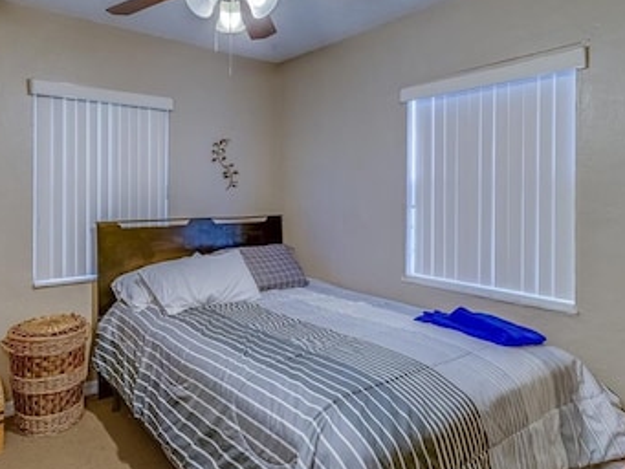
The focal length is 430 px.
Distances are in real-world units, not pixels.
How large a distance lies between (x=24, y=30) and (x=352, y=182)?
2352 mm

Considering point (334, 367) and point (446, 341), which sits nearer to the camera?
point (334, 367)

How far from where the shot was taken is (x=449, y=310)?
278cm

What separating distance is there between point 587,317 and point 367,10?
2.01 m

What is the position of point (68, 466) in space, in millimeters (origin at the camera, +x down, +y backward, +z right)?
(1136, -1981, -1205)

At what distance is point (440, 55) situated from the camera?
2.70 m

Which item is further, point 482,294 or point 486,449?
point 482,294

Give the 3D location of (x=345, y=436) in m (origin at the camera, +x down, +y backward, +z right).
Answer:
(0.57, -1.32, 0.07)

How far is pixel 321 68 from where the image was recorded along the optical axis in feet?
10.9

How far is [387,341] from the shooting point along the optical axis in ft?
6.76

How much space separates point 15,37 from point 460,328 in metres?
2.90

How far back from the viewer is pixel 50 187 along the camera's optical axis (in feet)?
7.95

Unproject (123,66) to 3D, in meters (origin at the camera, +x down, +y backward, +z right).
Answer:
(-1.15, -2.68, -1.30)

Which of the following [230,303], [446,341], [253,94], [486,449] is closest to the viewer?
[486,449]

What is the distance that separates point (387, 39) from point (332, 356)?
213 cm

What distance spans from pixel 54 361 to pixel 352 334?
1595mm

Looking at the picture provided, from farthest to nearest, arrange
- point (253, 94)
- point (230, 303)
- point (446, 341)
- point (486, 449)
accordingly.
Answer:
point (253, 94) > point (230, 303) > point (446, 341) > point (486, 449)

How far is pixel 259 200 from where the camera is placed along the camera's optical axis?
3.65m

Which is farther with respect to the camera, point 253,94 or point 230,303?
point 253,94

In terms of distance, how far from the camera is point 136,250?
2.76 m

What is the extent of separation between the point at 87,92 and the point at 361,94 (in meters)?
1.87

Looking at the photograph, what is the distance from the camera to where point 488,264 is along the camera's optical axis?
105 inches

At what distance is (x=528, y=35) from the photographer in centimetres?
239
